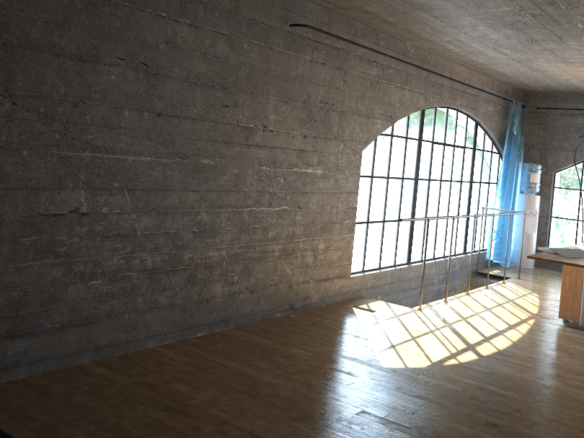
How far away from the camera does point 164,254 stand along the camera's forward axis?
4131 mm

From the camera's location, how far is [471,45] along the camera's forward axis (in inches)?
236

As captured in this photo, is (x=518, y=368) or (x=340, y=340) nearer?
(x=518, y=368)

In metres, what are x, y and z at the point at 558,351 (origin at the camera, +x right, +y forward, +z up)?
(2.01, 4.85, -1.00)

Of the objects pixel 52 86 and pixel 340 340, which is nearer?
pixel 52 86

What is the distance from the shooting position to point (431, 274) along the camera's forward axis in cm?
731

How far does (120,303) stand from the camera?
3917mm

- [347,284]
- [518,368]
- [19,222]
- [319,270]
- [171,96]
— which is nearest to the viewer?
[19,222]

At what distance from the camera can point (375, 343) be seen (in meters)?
4.64

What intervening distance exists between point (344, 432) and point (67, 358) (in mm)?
1613

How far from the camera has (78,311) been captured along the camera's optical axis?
3702 millimetres

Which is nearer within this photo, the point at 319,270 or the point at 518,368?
the point at 518,368

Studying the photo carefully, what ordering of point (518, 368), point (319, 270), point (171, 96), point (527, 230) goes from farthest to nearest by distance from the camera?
point (527, 230) > point (319, 270) > point (518, 368) > point (171, 96)

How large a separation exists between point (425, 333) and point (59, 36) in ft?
11.1

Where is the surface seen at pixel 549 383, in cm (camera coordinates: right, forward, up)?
(163, 409, -104)

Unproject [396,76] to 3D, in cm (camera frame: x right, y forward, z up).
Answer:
(102, 612, 140)

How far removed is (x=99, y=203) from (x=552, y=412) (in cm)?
280

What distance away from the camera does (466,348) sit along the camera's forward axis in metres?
4.72

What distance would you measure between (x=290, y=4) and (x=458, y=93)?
3237 mm

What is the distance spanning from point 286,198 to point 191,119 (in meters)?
1.19

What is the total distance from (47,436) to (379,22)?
408cm

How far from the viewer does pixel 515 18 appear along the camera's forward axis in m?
4.76

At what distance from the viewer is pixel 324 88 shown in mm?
5217
